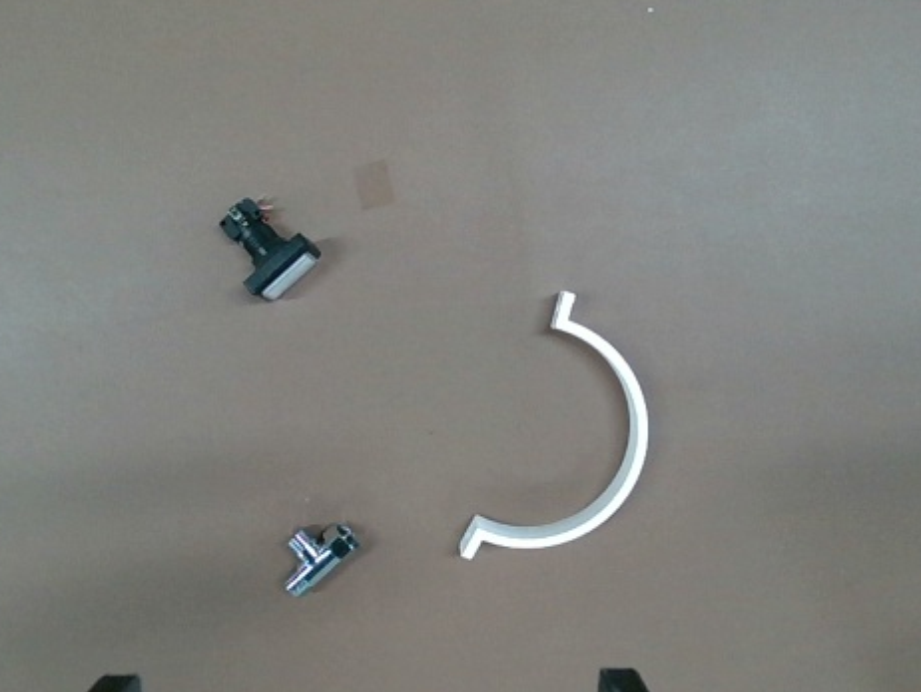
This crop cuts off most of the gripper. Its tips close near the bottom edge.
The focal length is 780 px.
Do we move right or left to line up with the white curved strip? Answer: right
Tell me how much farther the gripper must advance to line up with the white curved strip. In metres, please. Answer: about 0.368 m
